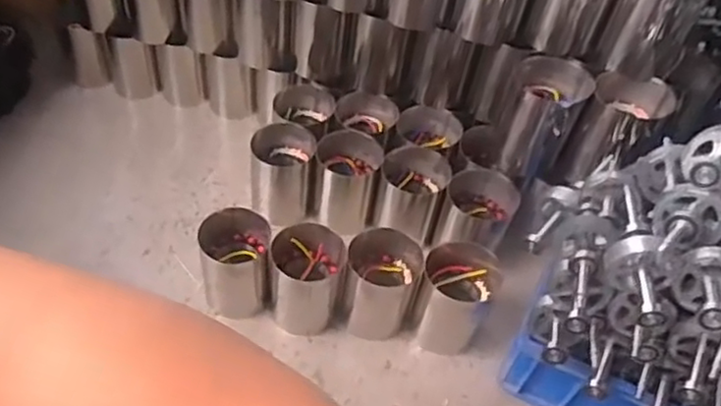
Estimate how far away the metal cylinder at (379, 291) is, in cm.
108.1
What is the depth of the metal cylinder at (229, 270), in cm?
111.0
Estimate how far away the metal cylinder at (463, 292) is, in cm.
105.6
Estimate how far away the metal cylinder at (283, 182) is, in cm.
122.5
